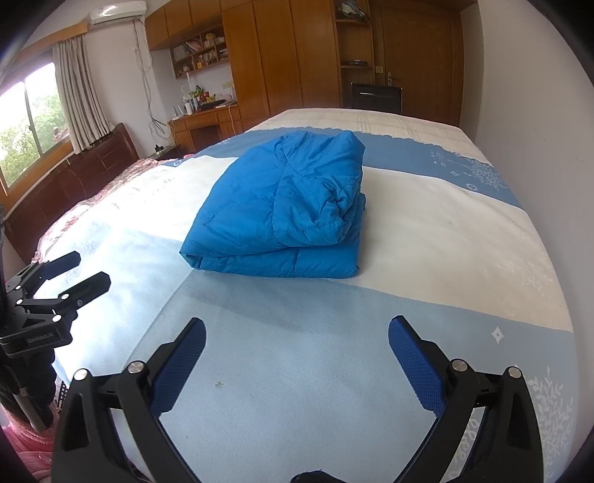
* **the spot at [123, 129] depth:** 1.663 m
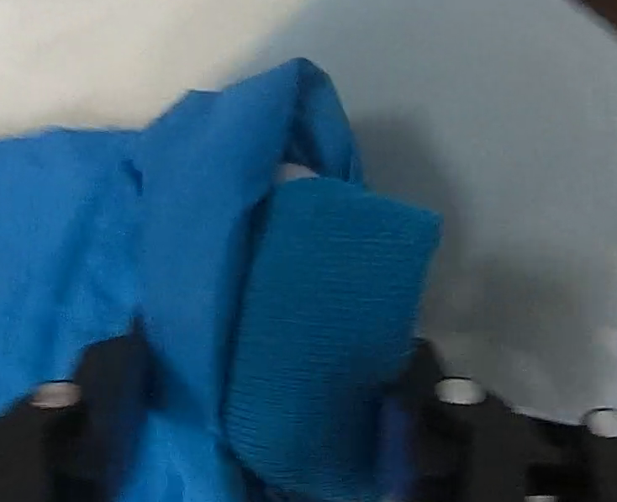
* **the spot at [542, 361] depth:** 0.111 m
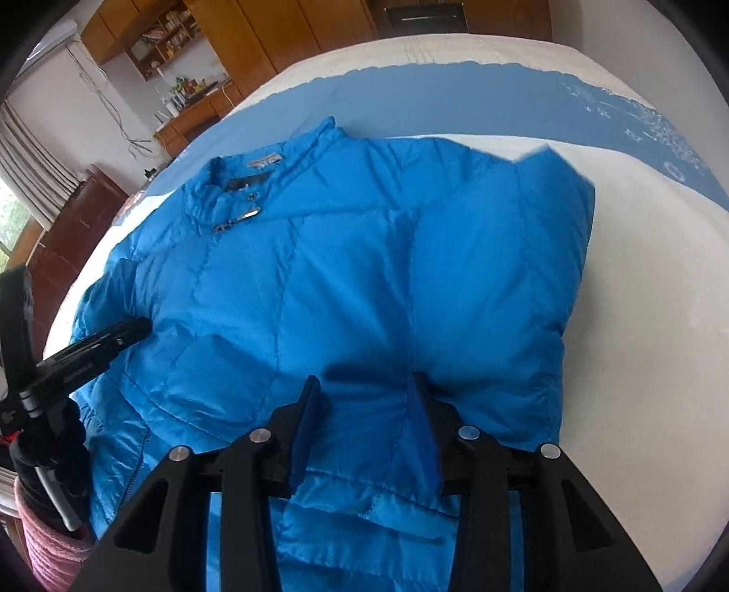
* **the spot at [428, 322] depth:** 0.118 m
